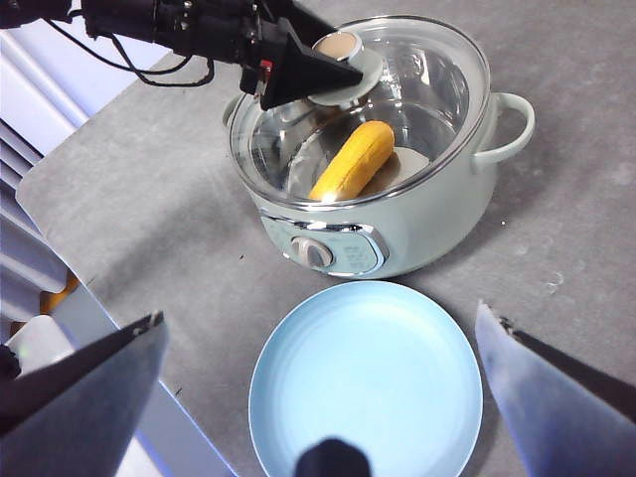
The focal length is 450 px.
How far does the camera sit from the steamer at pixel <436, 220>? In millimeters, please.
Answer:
377 millimeters.
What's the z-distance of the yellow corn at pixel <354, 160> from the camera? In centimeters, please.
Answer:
44.0 centimeters.
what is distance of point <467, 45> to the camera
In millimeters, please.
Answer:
397 millimeters.
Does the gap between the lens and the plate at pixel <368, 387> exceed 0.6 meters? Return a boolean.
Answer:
False
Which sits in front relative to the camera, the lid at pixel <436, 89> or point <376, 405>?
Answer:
Point <376, 405>.
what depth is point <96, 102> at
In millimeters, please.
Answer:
1423 millimeters.
